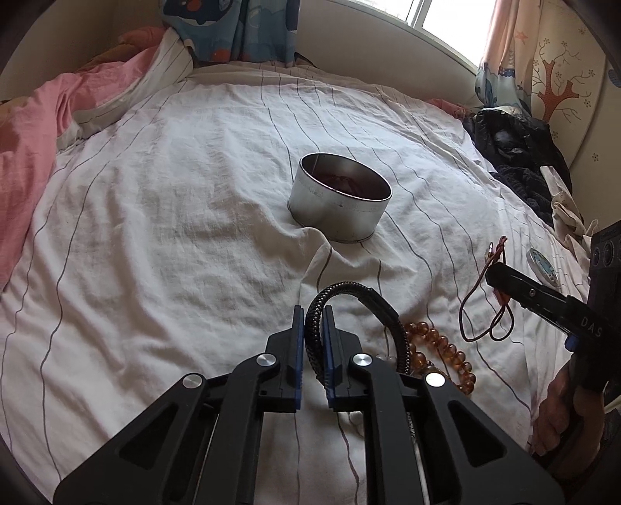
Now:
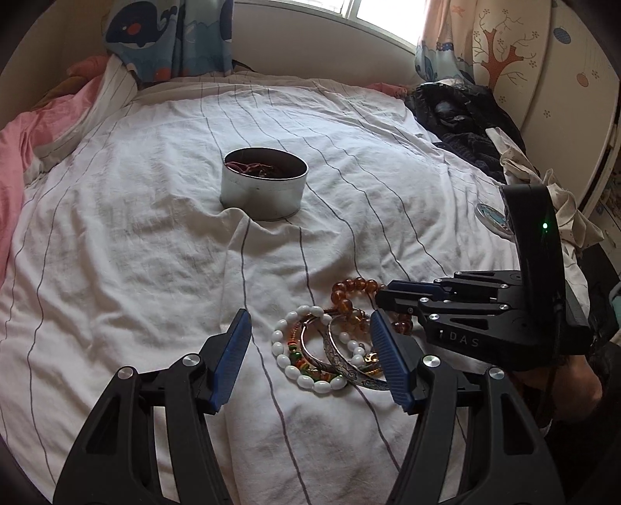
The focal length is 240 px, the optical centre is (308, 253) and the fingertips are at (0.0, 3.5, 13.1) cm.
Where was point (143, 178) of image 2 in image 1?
[199, 167]
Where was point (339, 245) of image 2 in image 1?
[417, 287]
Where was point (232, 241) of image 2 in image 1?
[309, 270]
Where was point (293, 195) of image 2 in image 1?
[373, 218]
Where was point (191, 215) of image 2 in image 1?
[260, 227]
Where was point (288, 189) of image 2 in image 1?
[370, 211]
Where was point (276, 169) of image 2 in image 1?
[351, 183]
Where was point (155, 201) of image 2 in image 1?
[214, 199]
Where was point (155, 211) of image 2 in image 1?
[213, 213]
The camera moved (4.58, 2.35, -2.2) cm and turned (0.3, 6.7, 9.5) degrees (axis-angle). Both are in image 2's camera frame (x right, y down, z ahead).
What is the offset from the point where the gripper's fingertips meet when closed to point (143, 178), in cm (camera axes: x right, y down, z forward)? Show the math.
Match in image 1: (199, 167)
Lens distortion: too large to triangulate
Estimated depth ≈ 22.7 cm
Right of the camera ≈ -19.7 cm
Down from the camera ≈ -9.0 cm
Offset = (right, down, depth) - fingertips = (-19.7, -9.0, 22.7) - (0.0, 3.5, 13.1) = (-19.7, -12.5, 9.6) cm
Between the fingers? no
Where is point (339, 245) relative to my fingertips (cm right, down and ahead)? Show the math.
Match in image 1: (417, 287)
Lens distortion: too large to triangulate
Estimated depth ≈ 21.8 cm
Right of the camera = (x - centre x) * depth / focal length = (339 - 308) * 21.8 / 240 = 2.8 cm
Down from the camera = (y - centre y) * depth / focal length = (245 - 253) * 21.8 / 240 = -0.7 cm
Offset = (right, down, depth) - fingertips = (2.8, -0.7, 21.8) - (0.0, 3.5, 13.1) = (2.8, -4.2, 8.7) cm
Between the fingers? no
